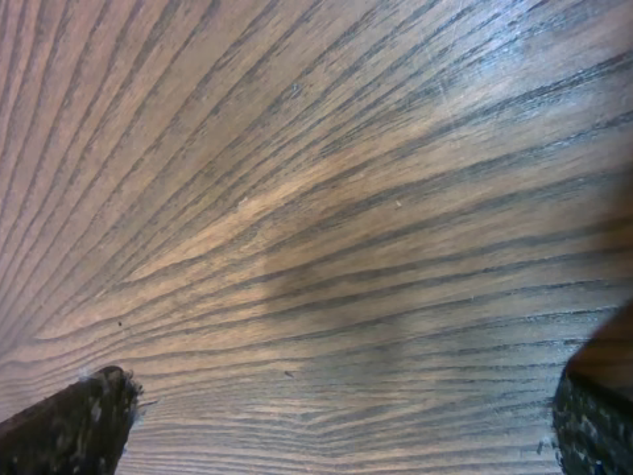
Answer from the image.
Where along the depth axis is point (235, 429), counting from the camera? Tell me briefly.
In camera coordinates, point (235, 429) has a depth of 18.6 centimetres.
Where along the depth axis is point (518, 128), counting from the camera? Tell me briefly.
In camera coordinates, point (518, 128) has a depth of 7.7 centimetres.
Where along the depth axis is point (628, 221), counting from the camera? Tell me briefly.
In camera coordinates, point (628, 221) has a depth of 7.2 centimetres.
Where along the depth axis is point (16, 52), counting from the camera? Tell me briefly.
In camera coordinates, point (16, 52) has a depth of 16.0 centimetres.
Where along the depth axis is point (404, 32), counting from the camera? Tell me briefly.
In camera coordinates, point (404, 32) has a depth of 8.2 centimetres.
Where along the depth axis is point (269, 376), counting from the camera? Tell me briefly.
In camera coordinates, point (269, 376) has a depth of 15.6 centimetres.
